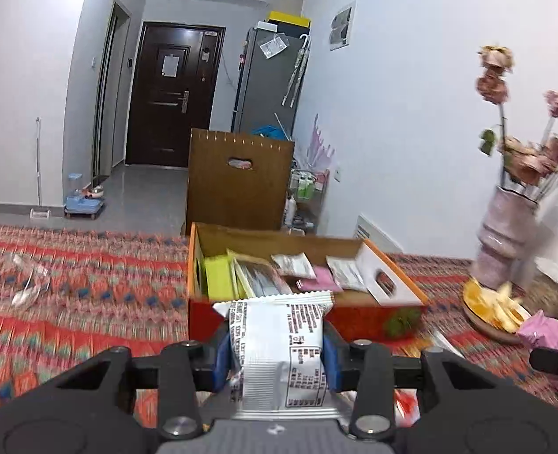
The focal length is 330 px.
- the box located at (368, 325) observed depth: 397 millimetres
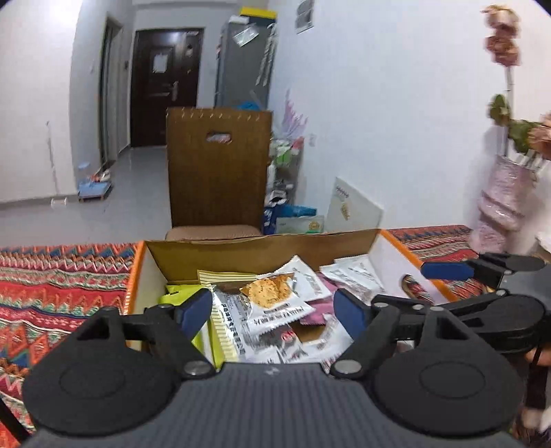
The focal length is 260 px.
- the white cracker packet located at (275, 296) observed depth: 243 millimetres
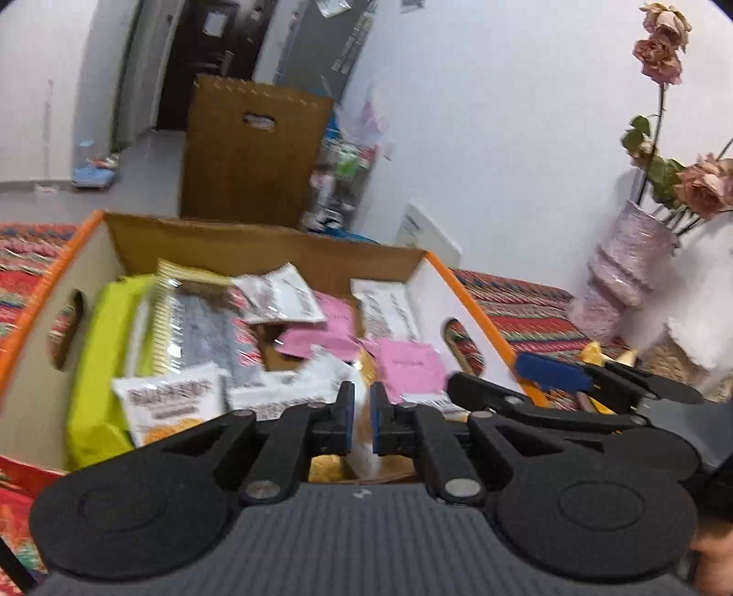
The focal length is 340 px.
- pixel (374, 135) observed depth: 1705 millimetres
